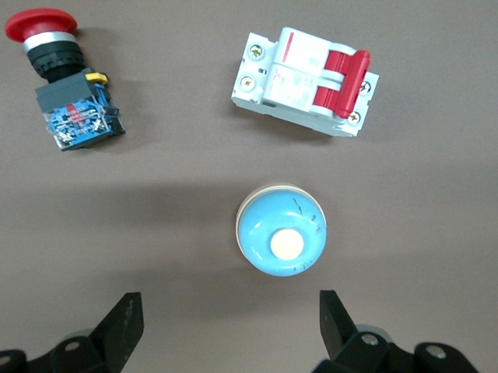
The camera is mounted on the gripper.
What would it take, sideways and vertically, for the arm to point at the red-capped push button near (29, 22)? Answer in a sentence.
=> Move 11.3 cm to the left and 15.1 cm up.
What's the remaining forward stroke to the red-capped push button near (29, 22)? Tell me briefly.
=> Something like 2.3 cm.
